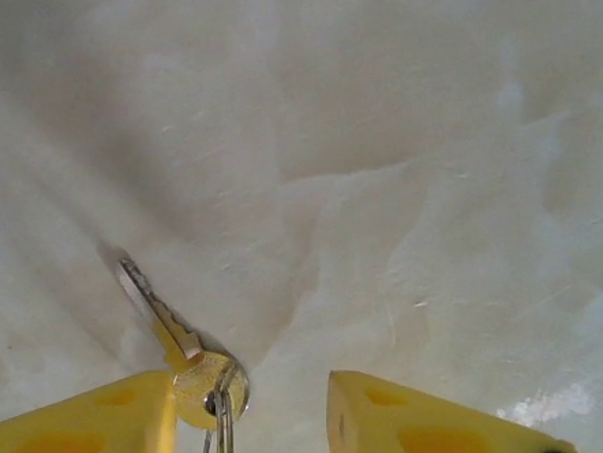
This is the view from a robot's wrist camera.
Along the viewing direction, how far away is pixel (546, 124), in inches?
Roughly 3.8 inches from the viewpoint.
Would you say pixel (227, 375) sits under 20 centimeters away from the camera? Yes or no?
Yes
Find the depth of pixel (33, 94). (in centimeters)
Pixel (33, 94) sits about 10.1 centimeters away.
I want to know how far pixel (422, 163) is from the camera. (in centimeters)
Around 9.9 centimeters.
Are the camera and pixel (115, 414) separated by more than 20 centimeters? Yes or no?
No
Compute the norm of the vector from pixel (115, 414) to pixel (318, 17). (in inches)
Roughly 2.9 inches in a straight line.
